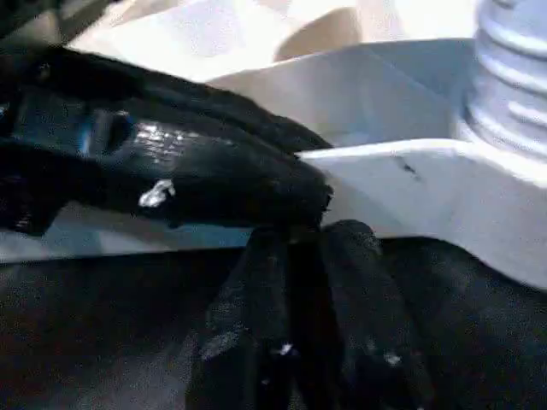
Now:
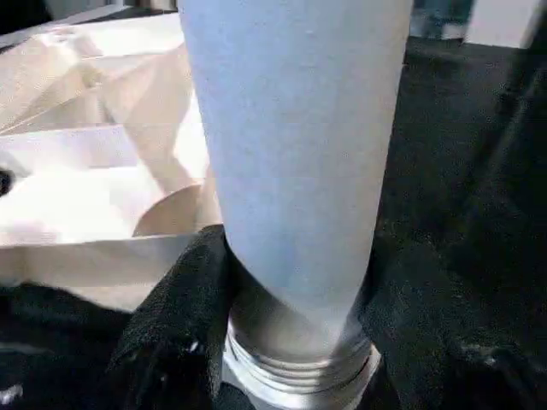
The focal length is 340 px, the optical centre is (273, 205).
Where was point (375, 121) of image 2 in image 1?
moved
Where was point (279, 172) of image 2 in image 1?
out of view
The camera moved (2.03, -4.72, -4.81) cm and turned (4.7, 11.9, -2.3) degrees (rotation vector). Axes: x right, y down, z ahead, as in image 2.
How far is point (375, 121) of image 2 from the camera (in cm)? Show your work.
Match in image 1: it moved, so can't triangulate
Depth by eye ≈ 6.5 cm
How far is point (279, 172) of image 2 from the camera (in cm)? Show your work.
Match in image 1: out of view, so can't triangulate
Depth by eye ≈ 6.6 cm
